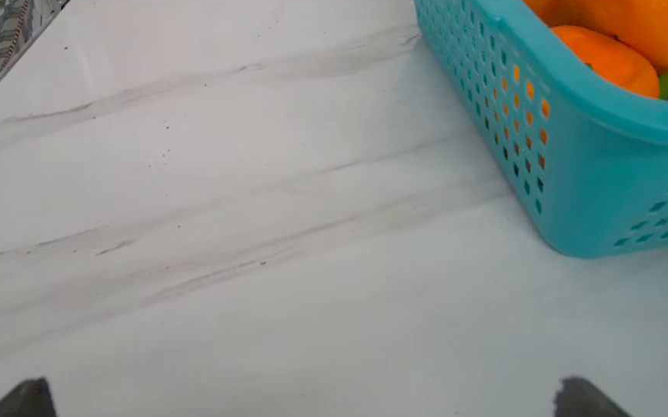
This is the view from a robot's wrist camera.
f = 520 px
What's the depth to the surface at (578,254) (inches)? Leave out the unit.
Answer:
9.2
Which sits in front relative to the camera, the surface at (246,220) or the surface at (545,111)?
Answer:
surface at (545,111)
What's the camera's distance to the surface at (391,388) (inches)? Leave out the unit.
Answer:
8.1
